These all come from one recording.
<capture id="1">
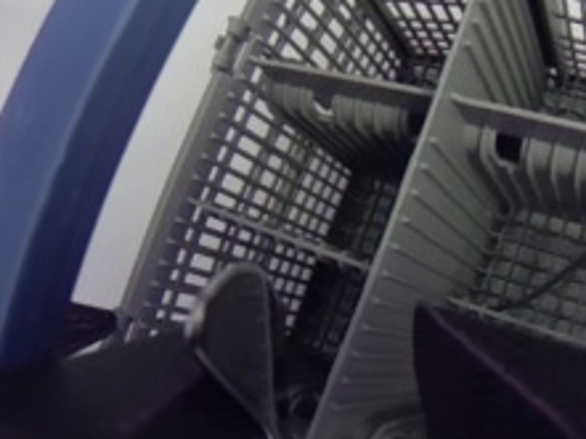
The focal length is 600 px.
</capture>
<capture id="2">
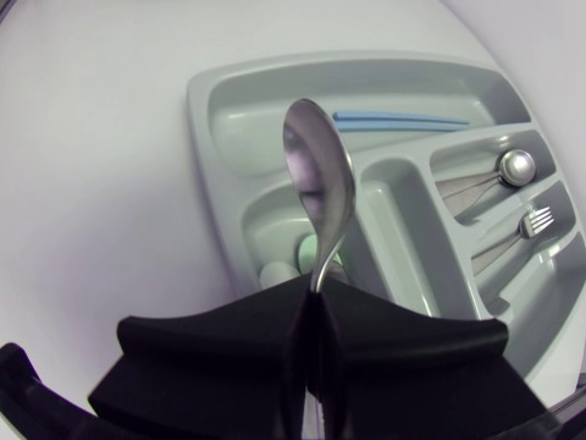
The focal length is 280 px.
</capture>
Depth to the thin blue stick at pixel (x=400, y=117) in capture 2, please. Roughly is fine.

~23 centimetres

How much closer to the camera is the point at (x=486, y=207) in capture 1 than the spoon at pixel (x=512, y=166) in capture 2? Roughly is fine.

3 centimetres

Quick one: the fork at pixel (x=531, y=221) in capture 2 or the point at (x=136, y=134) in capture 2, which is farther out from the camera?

the fork at pixel (x=531, y=221) in capture 2

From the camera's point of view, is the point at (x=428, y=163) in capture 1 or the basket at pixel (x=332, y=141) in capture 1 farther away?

the basket at pixel (x=332, y=141) in capture 1

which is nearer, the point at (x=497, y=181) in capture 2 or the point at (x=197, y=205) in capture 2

the point at (x=197, y=205) in capture 2

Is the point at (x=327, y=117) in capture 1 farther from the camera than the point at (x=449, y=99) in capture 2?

no

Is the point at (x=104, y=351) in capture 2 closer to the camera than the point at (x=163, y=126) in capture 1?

yes

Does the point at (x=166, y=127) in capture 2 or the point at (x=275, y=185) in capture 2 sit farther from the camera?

the point at (x=166, y=127) in capture 2

